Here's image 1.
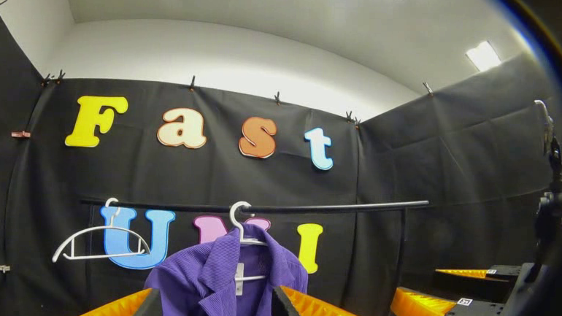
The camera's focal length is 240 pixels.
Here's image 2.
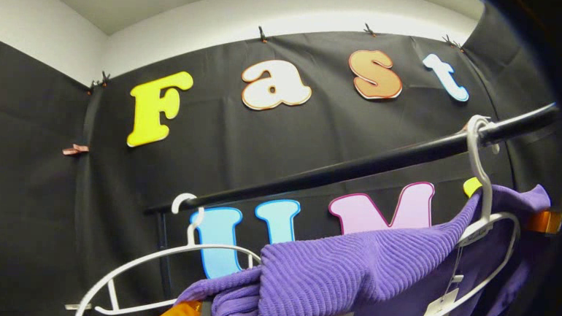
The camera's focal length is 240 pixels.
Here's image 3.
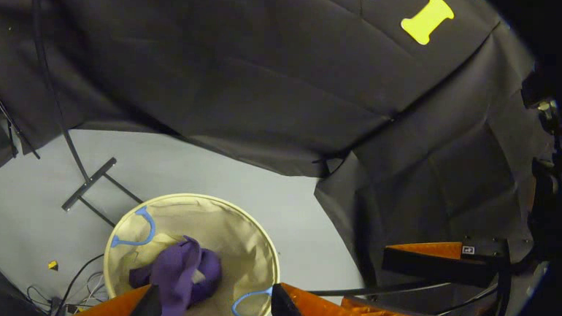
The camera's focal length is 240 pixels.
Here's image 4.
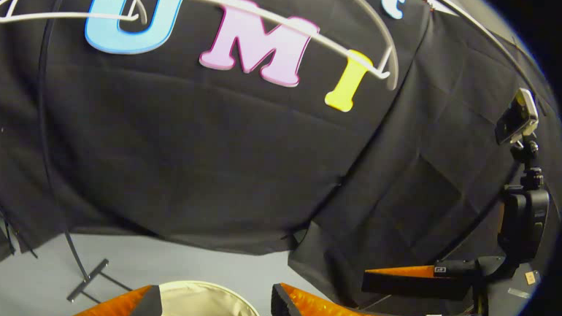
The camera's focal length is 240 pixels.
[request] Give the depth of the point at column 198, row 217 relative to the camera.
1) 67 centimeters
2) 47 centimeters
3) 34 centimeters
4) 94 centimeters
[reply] 4) 94 centimeters
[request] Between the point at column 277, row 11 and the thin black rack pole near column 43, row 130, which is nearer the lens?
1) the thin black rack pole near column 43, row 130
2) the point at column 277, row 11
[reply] 1) the thin black rack pole near column 43, row 130
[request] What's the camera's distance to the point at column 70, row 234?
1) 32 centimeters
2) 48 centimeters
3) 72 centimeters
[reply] 3) 72 centimeters
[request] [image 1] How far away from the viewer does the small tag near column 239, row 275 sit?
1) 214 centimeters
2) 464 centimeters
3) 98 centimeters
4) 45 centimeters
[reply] 4) 45 centimeters
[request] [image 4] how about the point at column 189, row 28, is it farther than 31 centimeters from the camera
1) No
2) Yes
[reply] 2) Yes
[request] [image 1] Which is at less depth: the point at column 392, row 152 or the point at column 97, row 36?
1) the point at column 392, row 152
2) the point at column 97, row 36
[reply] 1) the point at column 392, row 152
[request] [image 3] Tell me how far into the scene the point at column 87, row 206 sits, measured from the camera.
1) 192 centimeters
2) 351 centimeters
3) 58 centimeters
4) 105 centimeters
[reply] 3) 58 centimeters
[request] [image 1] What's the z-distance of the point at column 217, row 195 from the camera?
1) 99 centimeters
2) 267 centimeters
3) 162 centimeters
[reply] 1) 99 centimeters
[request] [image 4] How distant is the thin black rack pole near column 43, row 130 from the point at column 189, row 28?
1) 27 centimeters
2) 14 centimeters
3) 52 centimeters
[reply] 3) 52 centimeters
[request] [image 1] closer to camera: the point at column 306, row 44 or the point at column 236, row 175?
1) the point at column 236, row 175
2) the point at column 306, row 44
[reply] 1) the point at column 236, row 175
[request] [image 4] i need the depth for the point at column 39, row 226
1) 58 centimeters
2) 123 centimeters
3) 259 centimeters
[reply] 1) 58 centimeters
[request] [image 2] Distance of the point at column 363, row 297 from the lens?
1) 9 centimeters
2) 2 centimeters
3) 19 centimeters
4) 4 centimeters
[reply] 1) 9 centimeters
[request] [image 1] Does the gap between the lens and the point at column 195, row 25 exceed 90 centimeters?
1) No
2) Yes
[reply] 2) Yes
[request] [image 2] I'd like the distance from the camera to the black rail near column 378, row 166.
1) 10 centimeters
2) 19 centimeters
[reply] 2) 19 centimeters
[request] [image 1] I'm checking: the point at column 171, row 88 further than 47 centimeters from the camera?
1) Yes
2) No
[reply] 1) Yes
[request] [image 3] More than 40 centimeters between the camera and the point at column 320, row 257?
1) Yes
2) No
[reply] 1) Yes
